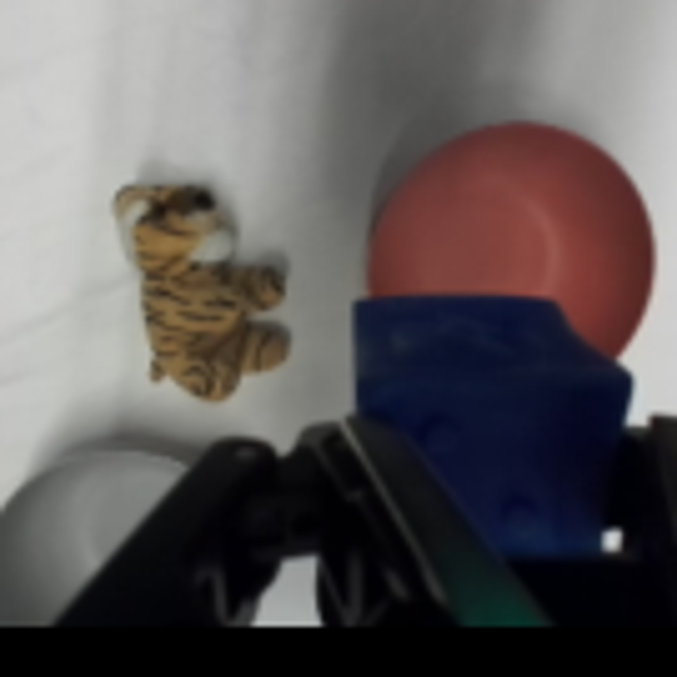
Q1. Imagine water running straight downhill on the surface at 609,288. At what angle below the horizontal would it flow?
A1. 57 degrees

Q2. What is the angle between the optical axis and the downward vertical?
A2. 13 degrees

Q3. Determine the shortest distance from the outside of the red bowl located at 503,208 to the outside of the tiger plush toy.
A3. 0.06 m

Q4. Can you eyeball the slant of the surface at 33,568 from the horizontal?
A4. 56 degrees

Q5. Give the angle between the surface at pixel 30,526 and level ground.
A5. 61 degrees

